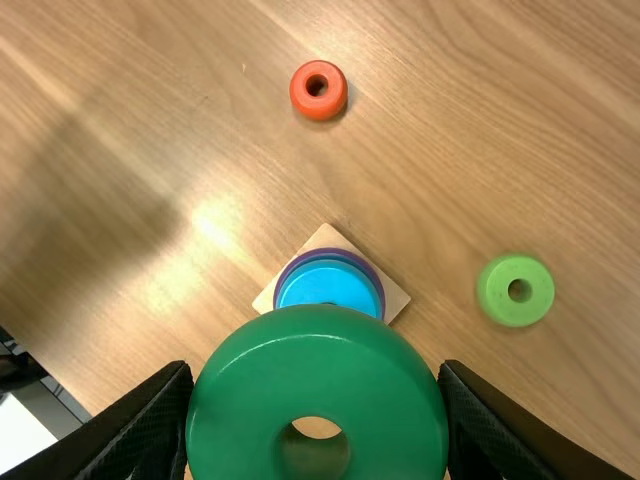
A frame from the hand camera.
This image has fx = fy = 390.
- For this image, determine the depth of the point at (486, 48). Tell me briefly.
- 0.295 metres.
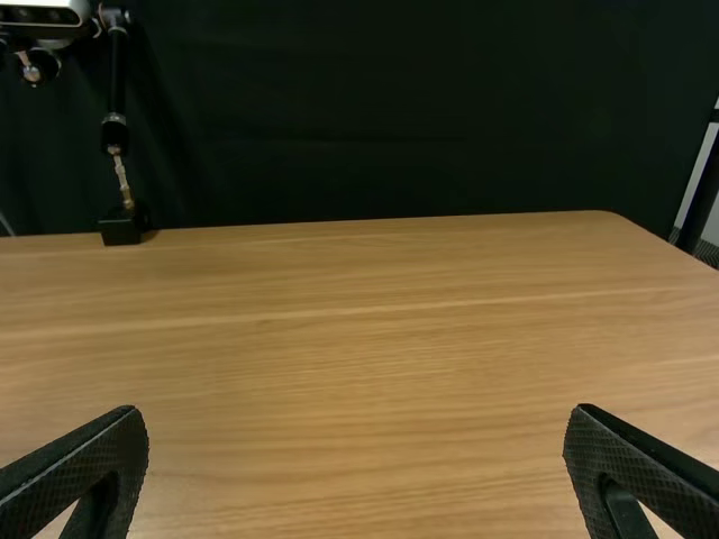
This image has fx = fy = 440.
- For this image, determine the depth of the point at (439, 28). Tell me briefly.
- 0.622 metres.
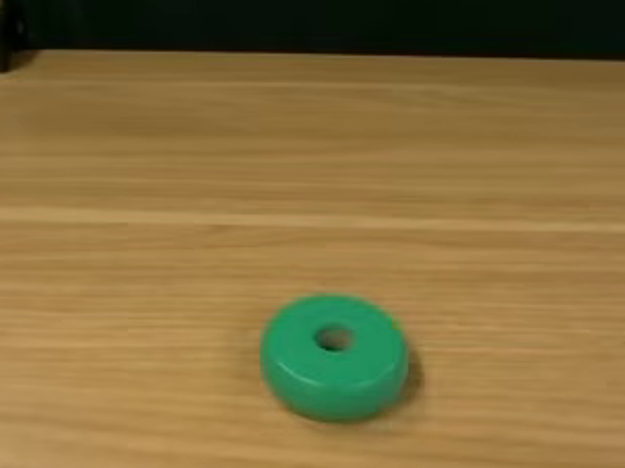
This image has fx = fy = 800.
- For this image, determine the depth of the point at (252, 374). Tell me briefly.
- 0.332 metres.
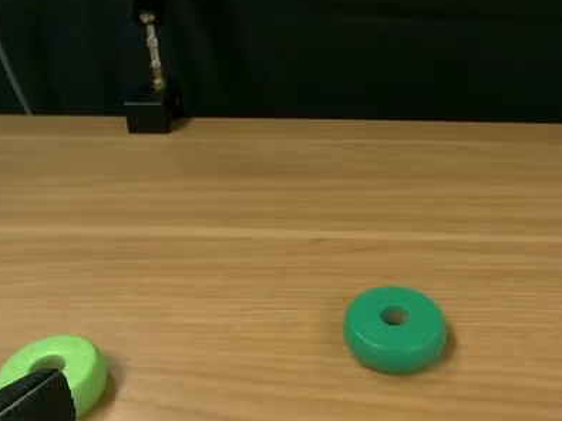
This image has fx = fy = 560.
- For this image, determine the depth of the point at (135, 2). Tell me briefly.
- 0.596 metres.
